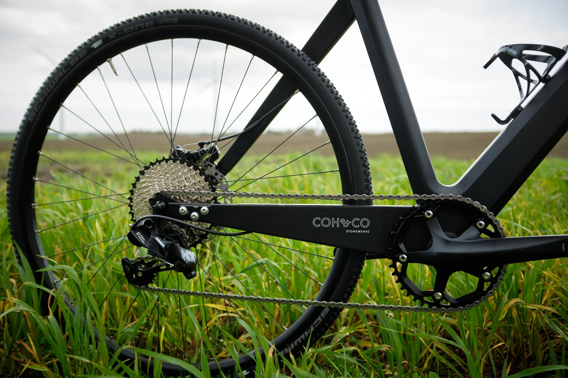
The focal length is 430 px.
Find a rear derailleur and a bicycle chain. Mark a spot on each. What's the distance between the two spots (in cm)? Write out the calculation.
Rear derailleur: at (159, 251), depth ≈ 69.1 cm
Bicycle chain: at (329, 304), depth ≈ 69.1 cm
Difference in the image plane ≈ 28.7 cm
Depth difference = 69.1 - 69.1 = 0.0 cm
Distance = √(difference in the image plane² + depth difference²) = √(28.7² + 0.0²) = 28.7 cm
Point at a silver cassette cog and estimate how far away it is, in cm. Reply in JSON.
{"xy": [169, 186], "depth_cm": 73.0}
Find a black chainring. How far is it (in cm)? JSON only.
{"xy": [422, 240], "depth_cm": 68.0}
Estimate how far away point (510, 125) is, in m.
0.690
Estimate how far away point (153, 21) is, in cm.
71.5
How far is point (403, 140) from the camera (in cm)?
68.9
